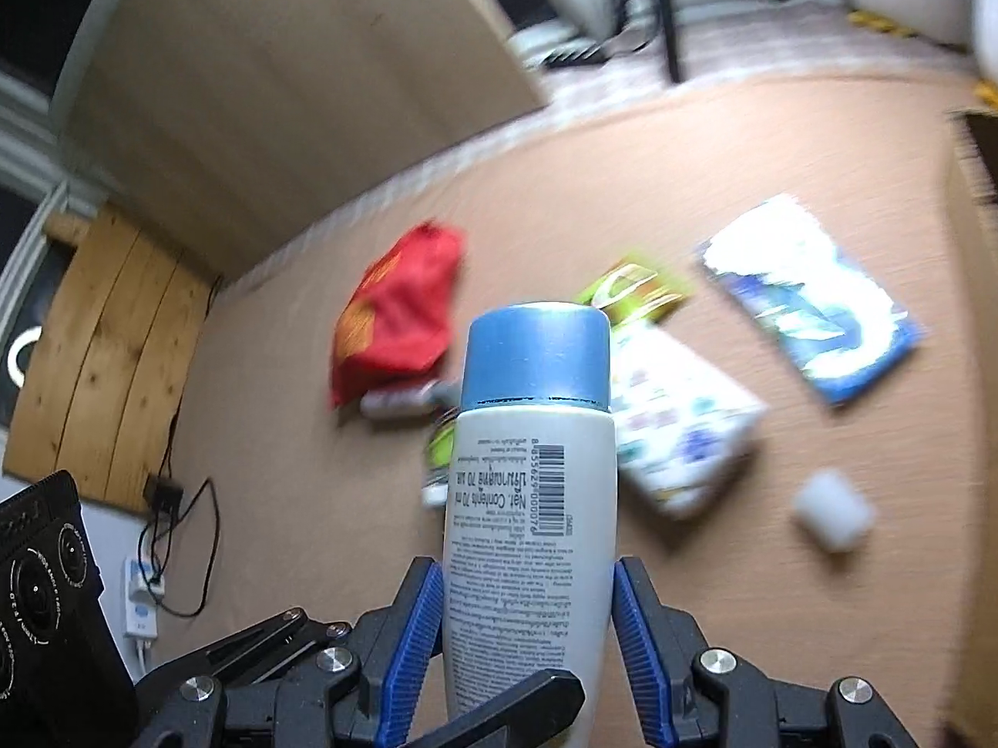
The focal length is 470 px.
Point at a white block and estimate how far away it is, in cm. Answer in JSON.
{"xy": [835, 511], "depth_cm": 15.4}
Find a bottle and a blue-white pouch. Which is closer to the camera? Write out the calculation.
Bottle: pixel (534, 484), depth ≈ 10.8 cm
Blue-white pouch: pixel (808, 299), depth ≈ 19.1 cm
Compare the depths: 10.8 < 19.1
Answer: bottle
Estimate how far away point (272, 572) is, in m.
0.333
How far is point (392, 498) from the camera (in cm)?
28.5
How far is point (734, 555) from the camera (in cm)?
18.2
